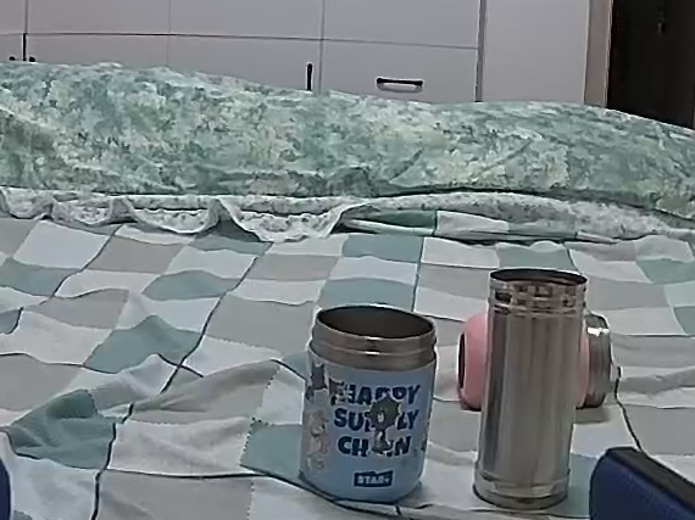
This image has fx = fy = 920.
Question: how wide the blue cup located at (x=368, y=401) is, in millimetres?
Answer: Approx. 78 millimetres

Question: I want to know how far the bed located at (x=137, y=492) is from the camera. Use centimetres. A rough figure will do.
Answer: Approx. 54 centimetres

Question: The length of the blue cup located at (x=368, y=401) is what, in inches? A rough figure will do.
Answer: Approx. 5 inches

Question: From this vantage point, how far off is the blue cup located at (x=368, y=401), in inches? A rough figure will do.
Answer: Approx. 21 inches

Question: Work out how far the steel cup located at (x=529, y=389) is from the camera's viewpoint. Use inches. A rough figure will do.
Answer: Approx. 22 inches

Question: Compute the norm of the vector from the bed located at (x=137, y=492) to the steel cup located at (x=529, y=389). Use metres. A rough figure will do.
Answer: Approx. 0.25 metres

